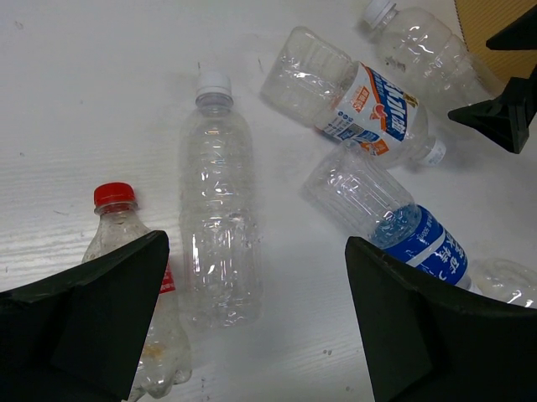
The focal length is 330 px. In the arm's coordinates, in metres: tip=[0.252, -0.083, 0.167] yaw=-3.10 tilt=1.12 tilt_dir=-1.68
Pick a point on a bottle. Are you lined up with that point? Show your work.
Bottle: at (314, 84)
Spot straight below the gripper: (209, 258)
Gap right in the image ≈ 0.077 m
Gap up in the image ≈ 0.151 m
Image right, in the arm's axes = (cos(yaw), sin(yaw)) = (cos(-3.10), sin(-3.10)) = (-0.999, -0.042)
Image up, in the arm's axes = (-sin(yaw), cos(yaw)) = (0.042, -0.999)
Move = gap right × image right + gap up × image up = 0.077 × (-0.999, -0.042) + 0.151 × (0.042, -0.999) = (-0.071, -0.154) m
New position = tip + move = (0.252, -0.083) + (-0.071, -0.154) = (0.181, -0.237) m
Distance to move = √((-0.071)² + (-0.154)²) = 0.170 m
Lined up (within 0.02 m)? 0.170 ≥ 0.02, so no
